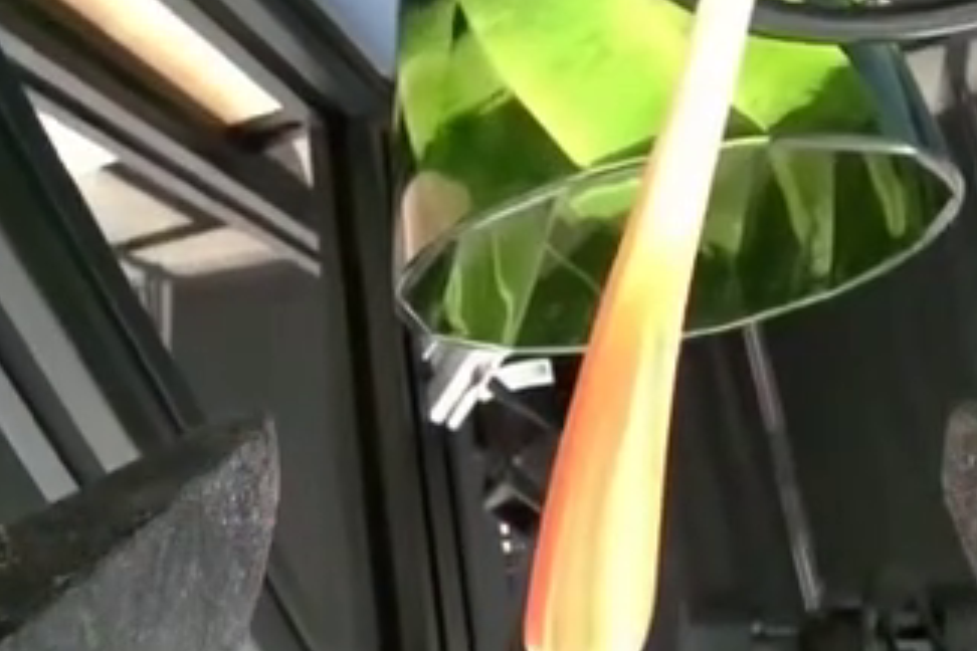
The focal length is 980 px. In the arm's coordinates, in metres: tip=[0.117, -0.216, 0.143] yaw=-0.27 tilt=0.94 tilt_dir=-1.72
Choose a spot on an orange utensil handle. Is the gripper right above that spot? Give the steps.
Orange utensil handle: pixel (625, 360)
Spot straight below the gripper: (593, 349)
Error right in the picture ~ 0.004 m
Error up in the picture ~ -0.004 m
Picture right, in the arm's axes = (cos(yaw), sin(yaw)) = (cos(-0.27), sin(-0.27)) = (0.964, -0.267)
Picture up, in the arm's axes = (-sin(yaw), cos(yaw)) = (0.267, 0.964)
Move = error right * picture right + error up * picture up = 0.004 * (0.964, -0.267) + (-0.004) * (0.267, 0.964) = (0.003, -0.005) m
Goal = tip + move = (0.117, -0.216) + (0.003, -0.005) = (0.120, -0.221) m
Distance to move = sqrt(0.003**2 + (-0.005)**2) = 0.006 m
Lined up (within 0.02 m)? 0.006 < 0.02, so yes
